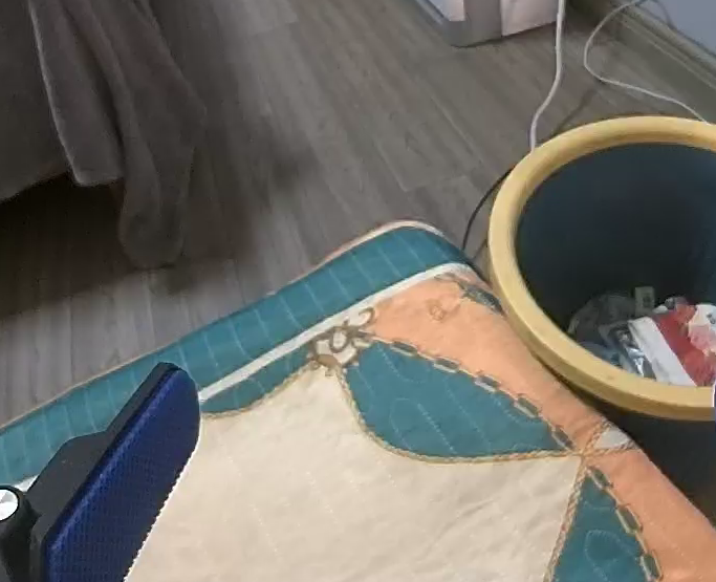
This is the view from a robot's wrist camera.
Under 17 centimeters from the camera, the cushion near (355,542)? Nope
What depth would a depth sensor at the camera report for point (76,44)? Roughly 63.6 centimeters
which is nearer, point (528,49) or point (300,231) Point (300,231)
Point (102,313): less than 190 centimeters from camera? Yep
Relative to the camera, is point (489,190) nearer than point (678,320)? Nope
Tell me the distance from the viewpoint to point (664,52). Roughly 90.0 centimeters
